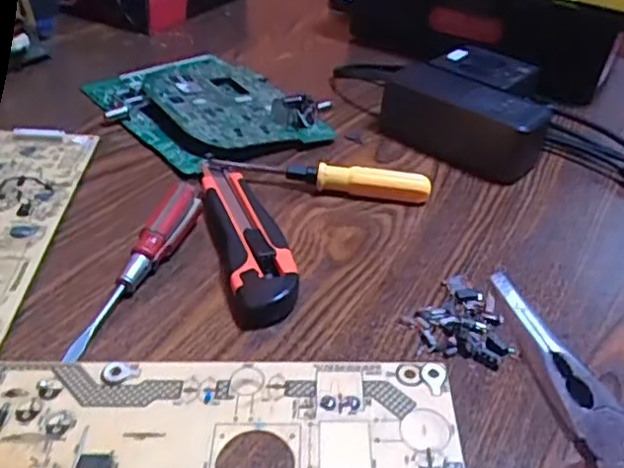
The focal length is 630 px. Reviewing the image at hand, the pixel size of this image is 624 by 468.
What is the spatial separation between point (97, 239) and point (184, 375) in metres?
0.21

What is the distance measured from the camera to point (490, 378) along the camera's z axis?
0.33 m

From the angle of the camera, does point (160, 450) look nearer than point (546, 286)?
Yes

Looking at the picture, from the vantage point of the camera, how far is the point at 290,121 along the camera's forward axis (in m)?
0.52

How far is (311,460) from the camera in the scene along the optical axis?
195mm

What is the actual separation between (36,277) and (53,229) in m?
0.04

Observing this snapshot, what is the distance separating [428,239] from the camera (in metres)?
0.43

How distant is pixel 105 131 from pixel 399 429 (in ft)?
1.29

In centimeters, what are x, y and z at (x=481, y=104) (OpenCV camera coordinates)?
(13.3, -10.2, 49.6)

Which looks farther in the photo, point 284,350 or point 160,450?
point 284,350

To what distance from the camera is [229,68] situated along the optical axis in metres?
0.60

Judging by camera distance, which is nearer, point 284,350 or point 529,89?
point 284,350

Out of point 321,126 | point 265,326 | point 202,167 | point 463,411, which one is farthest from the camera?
point 321,126

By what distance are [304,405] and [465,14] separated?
542 millimetres

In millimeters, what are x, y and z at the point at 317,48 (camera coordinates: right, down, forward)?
(6, -212, 727)

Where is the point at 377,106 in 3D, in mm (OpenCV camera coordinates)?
(59, -114, 567)

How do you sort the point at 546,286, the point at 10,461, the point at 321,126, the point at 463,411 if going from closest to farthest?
the point at 10,461 < the point at 463,411 < the point at 546,286 < the point at 321,126

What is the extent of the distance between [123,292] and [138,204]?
0.09m

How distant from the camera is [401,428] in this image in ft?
0.67

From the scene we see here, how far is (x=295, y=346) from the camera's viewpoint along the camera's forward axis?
1.133 ft

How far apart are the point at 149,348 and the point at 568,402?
0.717 ft

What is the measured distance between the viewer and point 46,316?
34.6 cm

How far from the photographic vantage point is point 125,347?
13.22 inches
